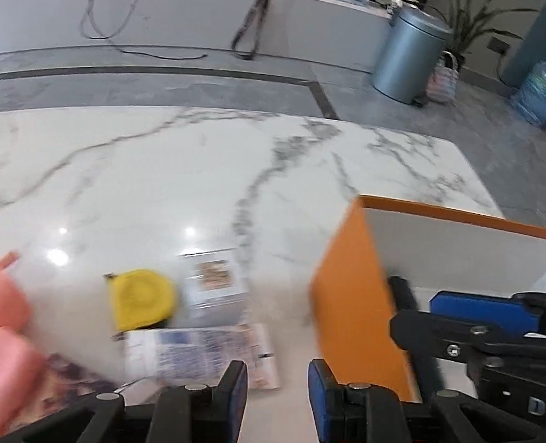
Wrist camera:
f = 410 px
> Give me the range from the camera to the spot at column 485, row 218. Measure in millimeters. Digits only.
324
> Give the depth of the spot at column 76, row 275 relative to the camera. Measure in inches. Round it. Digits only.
13
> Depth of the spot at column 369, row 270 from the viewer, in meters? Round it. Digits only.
0.26
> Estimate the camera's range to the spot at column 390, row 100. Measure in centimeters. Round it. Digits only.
169
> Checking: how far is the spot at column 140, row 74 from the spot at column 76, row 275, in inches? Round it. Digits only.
49
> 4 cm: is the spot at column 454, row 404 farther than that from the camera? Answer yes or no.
Yes.
